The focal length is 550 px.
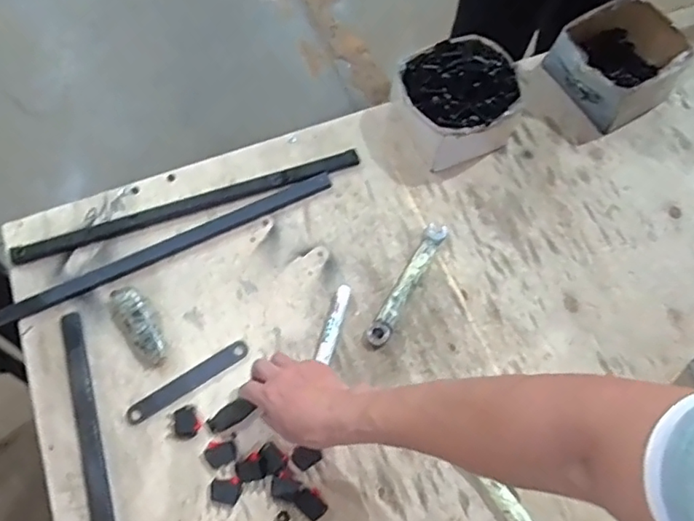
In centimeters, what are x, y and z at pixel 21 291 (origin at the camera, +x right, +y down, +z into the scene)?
(-40.8, 3.9, 69.4)

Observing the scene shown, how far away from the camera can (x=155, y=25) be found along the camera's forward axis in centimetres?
198.6

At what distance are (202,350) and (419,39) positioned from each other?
1.543 m

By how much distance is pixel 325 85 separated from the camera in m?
1.923

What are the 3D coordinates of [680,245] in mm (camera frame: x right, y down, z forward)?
(437, -20, 720)

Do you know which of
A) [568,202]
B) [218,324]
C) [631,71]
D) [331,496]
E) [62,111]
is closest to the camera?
[331,496]

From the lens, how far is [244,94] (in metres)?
1.997

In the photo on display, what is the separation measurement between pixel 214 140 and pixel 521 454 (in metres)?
1.848

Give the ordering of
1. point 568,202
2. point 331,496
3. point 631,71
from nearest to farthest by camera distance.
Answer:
point 331,496 → point 568,202 → point 631,71

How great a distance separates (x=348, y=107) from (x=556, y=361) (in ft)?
4.577

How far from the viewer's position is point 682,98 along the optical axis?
811mm

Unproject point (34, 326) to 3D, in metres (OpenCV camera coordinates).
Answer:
(-0.372, 0.078, 0.660)

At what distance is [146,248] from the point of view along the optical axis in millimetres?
696

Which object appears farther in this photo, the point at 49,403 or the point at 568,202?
the point at 568,202

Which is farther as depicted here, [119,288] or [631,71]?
[631,71]

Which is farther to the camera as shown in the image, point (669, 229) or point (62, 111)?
point (62, 111)

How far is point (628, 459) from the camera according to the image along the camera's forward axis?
315 mm

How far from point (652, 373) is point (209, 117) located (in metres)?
1.736

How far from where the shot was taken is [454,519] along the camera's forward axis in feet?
1.948

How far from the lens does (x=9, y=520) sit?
1.393 m

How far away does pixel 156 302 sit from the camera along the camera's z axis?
2.209 ft

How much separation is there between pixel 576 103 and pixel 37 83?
1775 millimetres

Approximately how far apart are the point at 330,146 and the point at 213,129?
4.389ft
